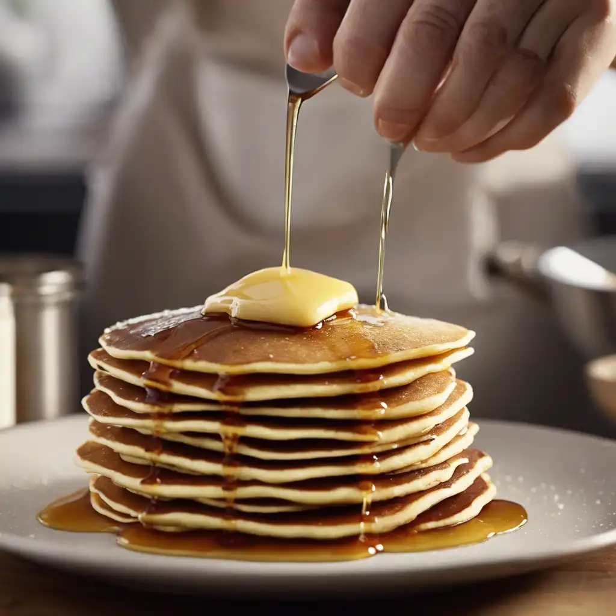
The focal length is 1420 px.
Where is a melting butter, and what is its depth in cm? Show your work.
Location: (284, 298)
Edges: (205, 301), (357, 295)
Size in the image = √((357 − 205)² + (301 − 295)²) = 152 px
True size ≈ 5.0 cm
Depth = focal length × true size ÷ size in the image = 1420 × 5.0 ÷ 152 = 46.7 cm
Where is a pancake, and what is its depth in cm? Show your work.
Location: (283, 429)
Edges: (88, 426), (477, 429)
Size in the image = √((477 − 88)² + (429 − 426)²) = 389 px
True size ≈ 12.0 cm
Depth = focal length × true size ÷ size in the image = 1420 × 12.0 ÷ 389 = 43.8 cm
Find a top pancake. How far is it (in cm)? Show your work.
Location: (281, 341)
Edges: (100, 341), (472, 335)
Size in the image = √((472 − 100)² + (341 − 335)²) = 372 px
True size ≈ 11.8 cm
Depth = focal length × true size ÷ size in the image = 1420 × 11.8 ÷ 372 = 45.0 cm
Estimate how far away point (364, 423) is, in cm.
43.5
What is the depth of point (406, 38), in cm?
47.5
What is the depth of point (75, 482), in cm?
50.5
